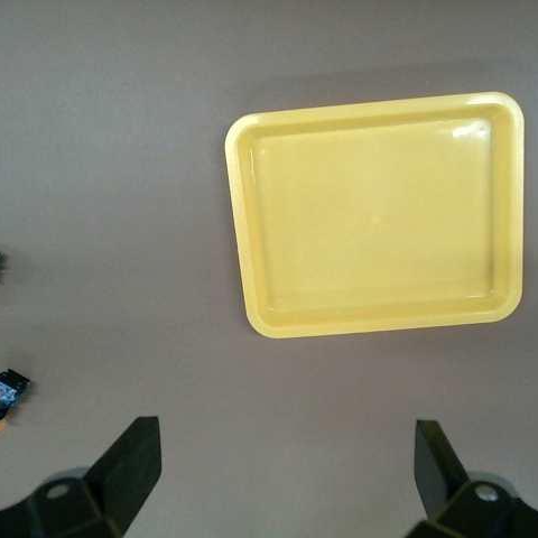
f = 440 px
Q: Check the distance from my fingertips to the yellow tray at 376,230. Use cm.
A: 38.9
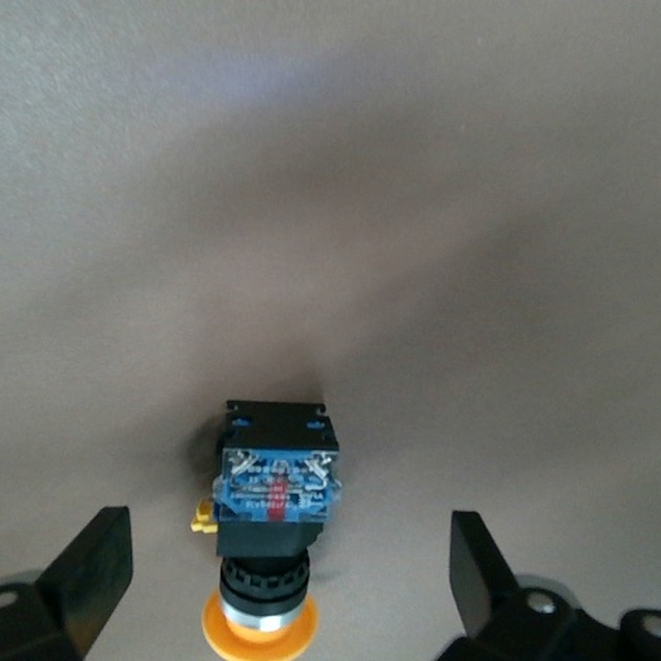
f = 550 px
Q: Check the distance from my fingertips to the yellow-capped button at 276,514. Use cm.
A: 1.6
